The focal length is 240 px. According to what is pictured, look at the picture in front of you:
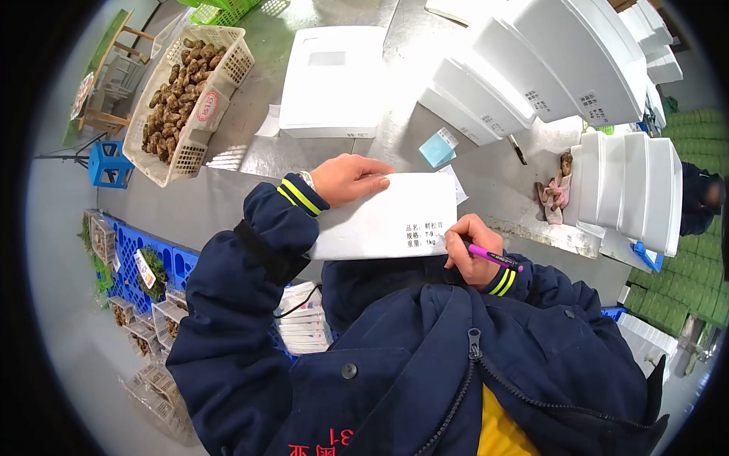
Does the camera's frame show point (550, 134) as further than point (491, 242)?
Yes

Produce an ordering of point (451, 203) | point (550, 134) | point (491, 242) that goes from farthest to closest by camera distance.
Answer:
point (550, 134)
point (451, 203)
point (491, 242)

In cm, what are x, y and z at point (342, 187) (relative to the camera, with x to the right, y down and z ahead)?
(-2.6, -4.7, 27.5)

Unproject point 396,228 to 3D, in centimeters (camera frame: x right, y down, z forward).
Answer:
(4.5, 0.1, 32.3)

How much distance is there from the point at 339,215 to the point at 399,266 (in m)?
0.13

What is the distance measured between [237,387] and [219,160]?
651 mm

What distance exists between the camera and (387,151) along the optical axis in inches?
23.35

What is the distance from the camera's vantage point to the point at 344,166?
280 millimetres

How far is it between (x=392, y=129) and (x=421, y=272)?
1.308ft

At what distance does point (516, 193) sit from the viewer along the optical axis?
23.88 inches

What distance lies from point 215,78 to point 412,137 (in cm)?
56.1

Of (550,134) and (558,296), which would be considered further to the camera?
(550,134)

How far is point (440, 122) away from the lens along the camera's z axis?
571 millimetres

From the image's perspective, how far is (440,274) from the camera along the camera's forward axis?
14.28 inches

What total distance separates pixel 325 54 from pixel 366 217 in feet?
1.75

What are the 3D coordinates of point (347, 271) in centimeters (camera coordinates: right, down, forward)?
(-3.1, 7.9, 41.9)

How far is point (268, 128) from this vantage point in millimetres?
568

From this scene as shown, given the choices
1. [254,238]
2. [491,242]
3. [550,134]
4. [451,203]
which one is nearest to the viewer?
[254,238]

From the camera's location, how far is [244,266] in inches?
8.38

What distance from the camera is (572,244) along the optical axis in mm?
629

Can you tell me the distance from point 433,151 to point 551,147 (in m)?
0.46

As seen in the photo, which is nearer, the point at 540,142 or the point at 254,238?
the point at 254,238

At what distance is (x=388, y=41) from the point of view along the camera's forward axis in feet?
1.77
